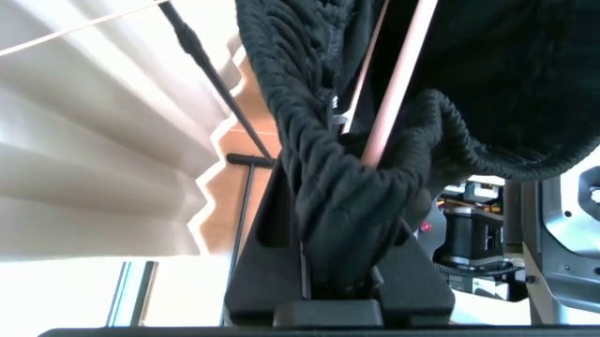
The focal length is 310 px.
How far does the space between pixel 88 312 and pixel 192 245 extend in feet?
1.332

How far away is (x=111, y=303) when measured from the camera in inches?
45.90

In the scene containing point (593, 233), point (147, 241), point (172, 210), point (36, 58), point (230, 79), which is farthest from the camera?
point (230, 79)

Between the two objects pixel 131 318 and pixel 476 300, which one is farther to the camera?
pixel 131 318

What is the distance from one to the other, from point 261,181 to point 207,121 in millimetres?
332

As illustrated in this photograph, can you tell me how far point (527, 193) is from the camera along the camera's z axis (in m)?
0.411

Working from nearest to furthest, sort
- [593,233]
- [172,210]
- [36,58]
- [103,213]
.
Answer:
1. [593,233]
2. [36,58]
3. [103,213]
4. [172,210]

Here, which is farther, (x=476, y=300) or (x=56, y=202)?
(x=476, y=300)

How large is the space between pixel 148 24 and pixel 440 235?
1.041 m

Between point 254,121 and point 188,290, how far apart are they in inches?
29.78

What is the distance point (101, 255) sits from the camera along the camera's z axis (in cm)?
68.8

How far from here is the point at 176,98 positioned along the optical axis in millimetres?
1045

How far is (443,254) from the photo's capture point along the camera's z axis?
0.952 metres

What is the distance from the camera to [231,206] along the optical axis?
128.2cm

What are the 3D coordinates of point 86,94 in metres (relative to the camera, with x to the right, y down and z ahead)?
(-0.450, -0.165, 0.653)

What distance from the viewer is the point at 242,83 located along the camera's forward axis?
4.706ft

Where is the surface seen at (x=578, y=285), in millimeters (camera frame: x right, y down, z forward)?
(323, 131, 345)

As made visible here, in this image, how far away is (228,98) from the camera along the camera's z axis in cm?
71.0

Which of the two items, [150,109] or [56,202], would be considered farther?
[150,109]

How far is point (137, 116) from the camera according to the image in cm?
80.3

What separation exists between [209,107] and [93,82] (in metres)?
0.579

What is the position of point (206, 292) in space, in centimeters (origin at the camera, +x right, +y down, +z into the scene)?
(-35.0, 48.1, 119.8)

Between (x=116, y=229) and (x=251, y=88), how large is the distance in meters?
0.867
